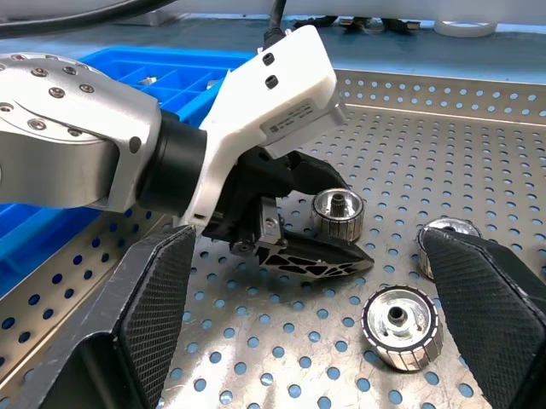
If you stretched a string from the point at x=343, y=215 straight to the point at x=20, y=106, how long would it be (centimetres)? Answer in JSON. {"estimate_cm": 17.7}
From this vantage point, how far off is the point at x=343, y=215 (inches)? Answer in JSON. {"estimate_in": 8.7}
